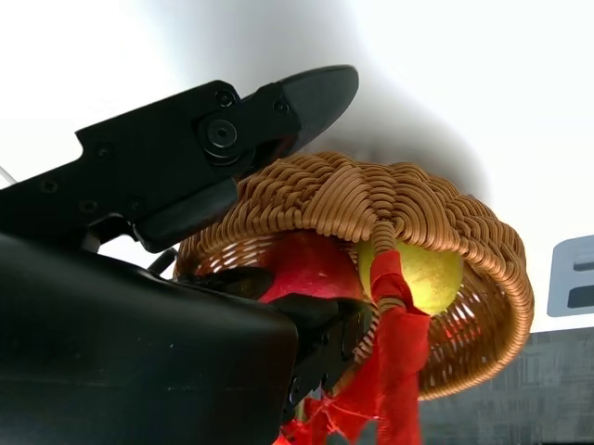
Checking the spot at (328, 23) against the spot at (401, 205), the farther from the camera turns out to be the spot at (328, 23).
Depth-wise, of the spot at (86, 170) and the spot at (369, 103), the nearer is the spot at (86, 170).
The 3D distance between the spot at (137, 155) and the spot at (86, 170) comes to 1 cm.
The spot at (46, 95) appears at a camera distance of 22 cm.
